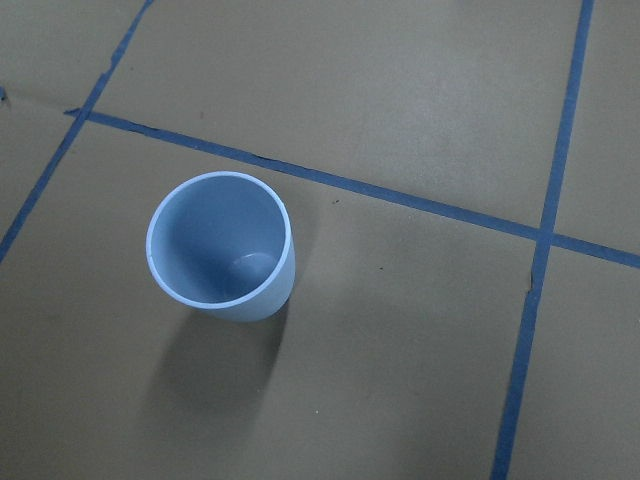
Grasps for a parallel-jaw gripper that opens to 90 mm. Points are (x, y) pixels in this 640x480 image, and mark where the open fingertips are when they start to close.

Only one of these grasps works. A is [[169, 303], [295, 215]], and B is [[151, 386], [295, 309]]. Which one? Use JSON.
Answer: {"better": "A", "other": "slips"}

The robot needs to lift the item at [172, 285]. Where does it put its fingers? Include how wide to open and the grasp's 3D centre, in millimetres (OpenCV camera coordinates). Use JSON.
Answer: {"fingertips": [[167, 300], [290, 209]], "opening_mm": 90, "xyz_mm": [-54, 9, 276]}

